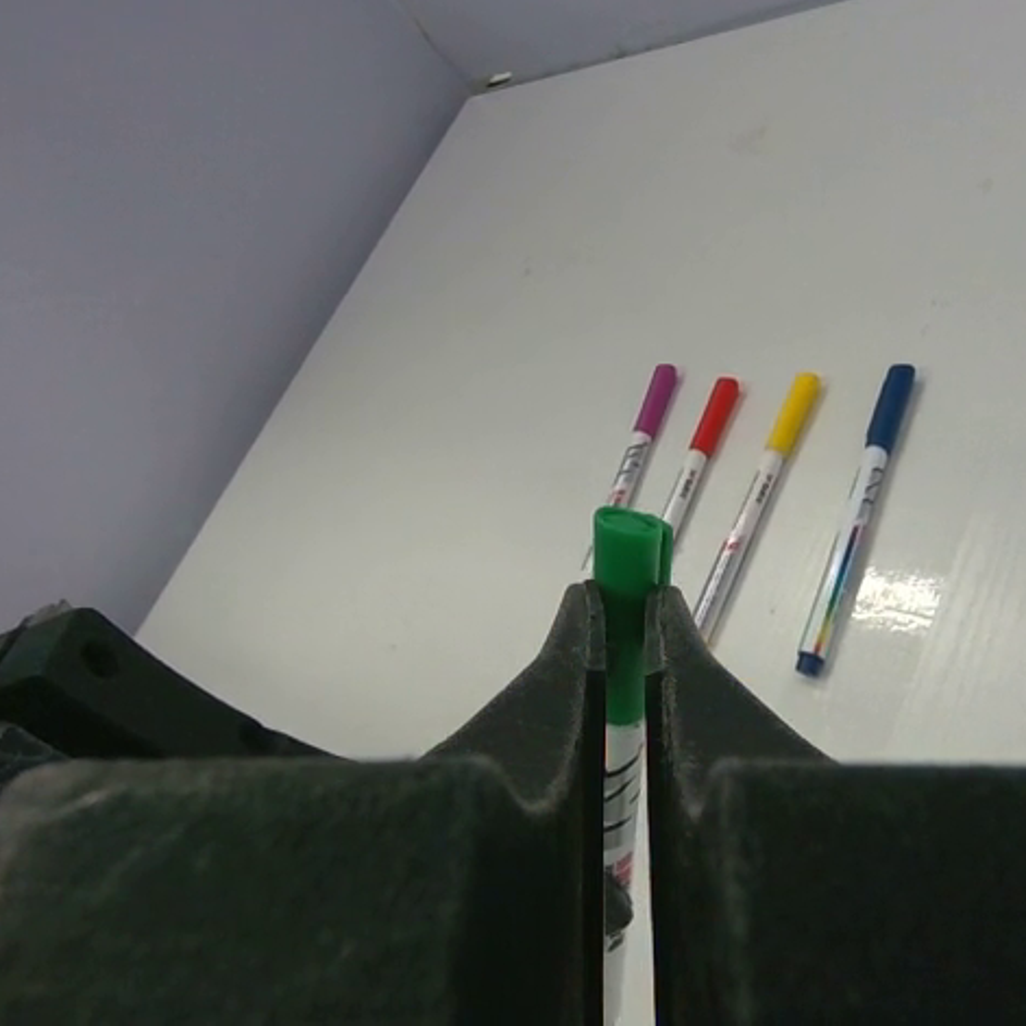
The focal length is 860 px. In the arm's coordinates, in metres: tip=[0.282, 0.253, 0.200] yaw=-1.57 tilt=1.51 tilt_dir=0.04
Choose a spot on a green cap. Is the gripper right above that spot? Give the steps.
Green cap: pixel (632, 545)
Where the gripper would land: (628, 605)
Error right in the image: about 0.009 m
Error up in the image: about 0.004 m
Image right, in the arm's axes = (cos(yaw), sin(yaw)) = (cos(-1.57), sin(-1.57)) = (0.001, -1.000)
Image up, in the arm's axes = (-sin(yaw), cos(yaw)) = (1.000, 0.001)
Move = error right * image right + error up * image up = 0.009 * (0.001, -1.000) + 0.004 * (1.000, 0.001) = (0.004, -0.009) m
Goal = tip + move = (0.282, 0.253) + (0.004, -0.009) = (0.286, 0.244) m
Distance to move = sqrt(0.004^2 + (-0.009)^2) = 0.010 m
Lined up (within 0.02 m)? 0.010 < 0.02, so yes
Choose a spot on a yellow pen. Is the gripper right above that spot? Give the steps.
Yellow pen: pixel (802, 395)
Where the gripper would land: (628, 605)
Error right in the image: about -0.023 m (measured parallel to the ground, though from here the point appears right of the landing spot)
Error up in the image: about 0.199 m
Image right, in the arm's axes = (cos(yaw), sin(yaw)) = (cos(-1.57), sin(-1.57)) = (0.001, -1.000)
Image up, in the arm's axes = (-sin(yaw), cos(yaw)) = (1.000, 0.001)
Move = error right * image right + error up * image up = -0.023 * (0.001, -1.000) + 0.199 * (1.000, 0.001) = (0.199, 0.023) m
Goal = tip + move = (0.282, 0.253) + (0.199, 0.023) = (0.481, 0.276) m
Distance to move = sqrt(0.199^2 + 0.023^2) = 0.200 m
Lined up (within 0.02 m)? 0.200 >= 0.02, so no
